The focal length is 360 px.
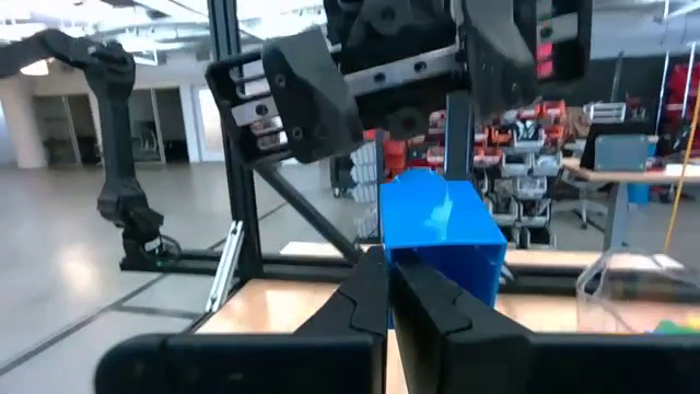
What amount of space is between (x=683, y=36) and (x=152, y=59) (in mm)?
6374

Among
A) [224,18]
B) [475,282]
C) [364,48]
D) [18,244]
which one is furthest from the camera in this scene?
[18,244]

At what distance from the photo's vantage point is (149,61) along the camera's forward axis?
15.465 ft

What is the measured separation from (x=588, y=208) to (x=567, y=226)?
406 mm

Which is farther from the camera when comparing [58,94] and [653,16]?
[58,94]

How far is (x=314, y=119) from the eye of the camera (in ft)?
0.537

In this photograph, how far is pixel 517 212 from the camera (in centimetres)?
198.6

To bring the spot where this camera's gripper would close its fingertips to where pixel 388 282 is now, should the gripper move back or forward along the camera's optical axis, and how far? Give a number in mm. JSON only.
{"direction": "back", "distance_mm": 26}

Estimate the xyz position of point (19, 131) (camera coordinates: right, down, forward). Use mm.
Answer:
(-4426, -880, 4636)

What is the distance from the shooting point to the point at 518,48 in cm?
15.3

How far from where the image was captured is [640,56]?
388.7 centimetres

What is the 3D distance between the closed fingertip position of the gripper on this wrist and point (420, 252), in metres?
0.016

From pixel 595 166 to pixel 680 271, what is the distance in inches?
63.46

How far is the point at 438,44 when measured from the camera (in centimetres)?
17.5

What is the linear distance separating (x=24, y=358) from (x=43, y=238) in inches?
85.22

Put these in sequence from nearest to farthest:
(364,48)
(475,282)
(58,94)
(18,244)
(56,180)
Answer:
1. (475,282)
2. (364,48)
3. (18,244)
4. (58,94)
5. (56,180)

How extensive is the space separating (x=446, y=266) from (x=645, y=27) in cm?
536.9

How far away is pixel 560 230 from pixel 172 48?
16.597ft

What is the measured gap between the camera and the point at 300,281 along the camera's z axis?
1.987ft

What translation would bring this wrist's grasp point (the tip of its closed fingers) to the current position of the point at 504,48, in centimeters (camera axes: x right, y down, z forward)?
(5.5, -8.3, 4.1)

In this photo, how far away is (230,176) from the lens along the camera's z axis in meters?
0.582

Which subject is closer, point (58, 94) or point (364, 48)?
point (364, 48)

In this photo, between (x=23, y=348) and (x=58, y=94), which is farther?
(x=58, y=94)

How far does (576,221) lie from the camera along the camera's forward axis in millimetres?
3288

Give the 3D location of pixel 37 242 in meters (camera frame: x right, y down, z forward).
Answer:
(-2.946, 0.414, 3.265)

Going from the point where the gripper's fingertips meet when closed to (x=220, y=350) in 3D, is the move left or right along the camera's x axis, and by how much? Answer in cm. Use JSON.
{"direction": "left", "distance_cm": 2.3}

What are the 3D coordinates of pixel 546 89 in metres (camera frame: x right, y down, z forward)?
(0.102, -0.057, 0.183)
